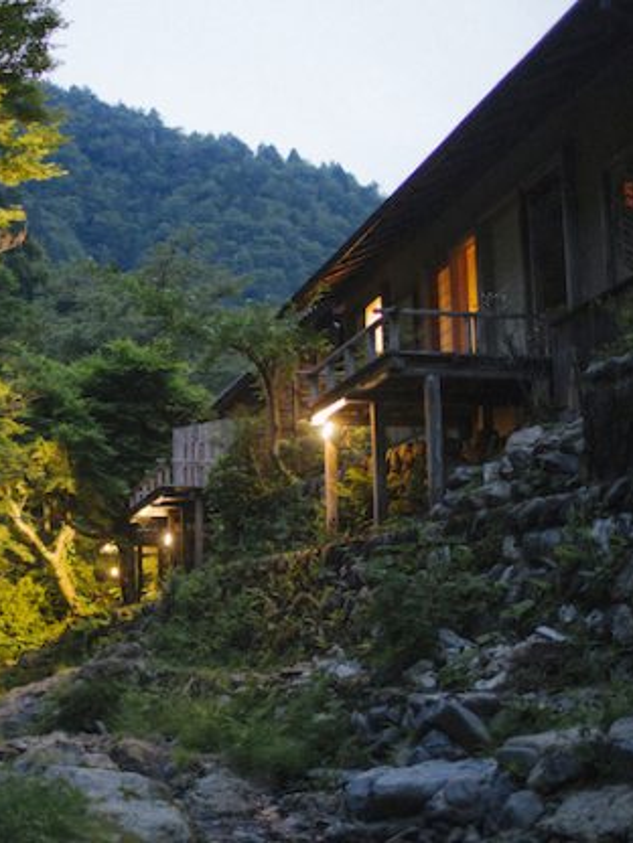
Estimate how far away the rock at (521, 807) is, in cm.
619.3
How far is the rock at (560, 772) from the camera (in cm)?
627.0
